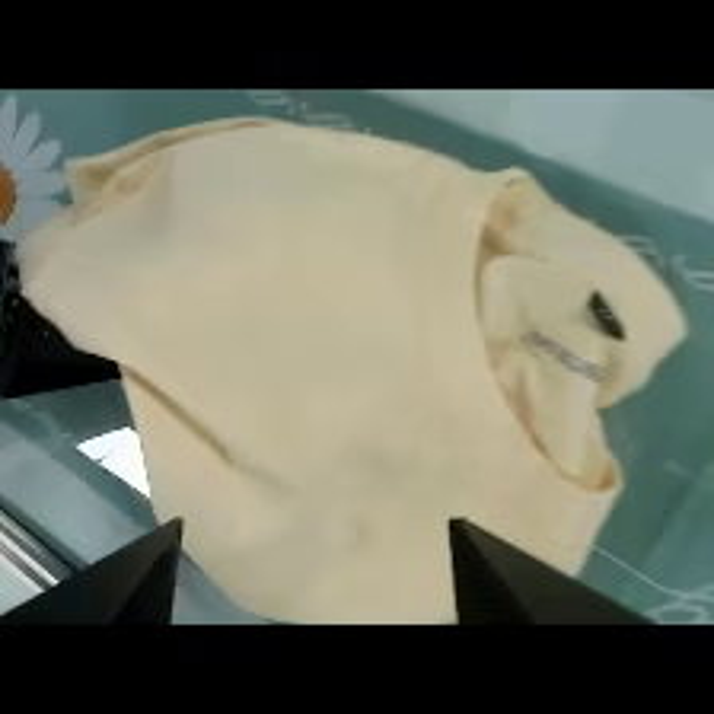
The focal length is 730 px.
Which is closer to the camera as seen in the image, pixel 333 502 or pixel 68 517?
pixel 333 502

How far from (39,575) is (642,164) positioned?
41.6 centimetres

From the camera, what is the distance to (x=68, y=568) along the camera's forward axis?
1.536ft

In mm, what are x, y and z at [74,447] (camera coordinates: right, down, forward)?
(-145, 32, 452)

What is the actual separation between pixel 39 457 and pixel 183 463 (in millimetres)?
191

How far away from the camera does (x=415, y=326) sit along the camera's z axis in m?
0.317

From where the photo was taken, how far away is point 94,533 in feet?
1.489

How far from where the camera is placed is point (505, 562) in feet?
0.532

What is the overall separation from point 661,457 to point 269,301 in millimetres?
175

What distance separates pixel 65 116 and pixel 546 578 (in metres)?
0.385

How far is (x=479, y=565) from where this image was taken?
170mm

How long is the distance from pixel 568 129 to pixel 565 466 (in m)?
0.140

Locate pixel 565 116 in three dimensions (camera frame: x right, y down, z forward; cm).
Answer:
(10.5, -11.6, 30.2)

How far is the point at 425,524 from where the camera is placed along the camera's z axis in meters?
0.319

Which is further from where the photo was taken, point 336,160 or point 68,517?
point 68,517

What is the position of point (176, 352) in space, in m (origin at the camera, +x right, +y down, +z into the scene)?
(-0.057, -0.019, 0.315)

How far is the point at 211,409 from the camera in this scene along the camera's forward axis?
0.315 meters

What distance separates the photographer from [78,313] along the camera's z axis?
308mm

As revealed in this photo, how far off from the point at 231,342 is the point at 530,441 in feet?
0.442

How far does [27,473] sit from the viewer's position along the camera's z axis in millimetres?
475
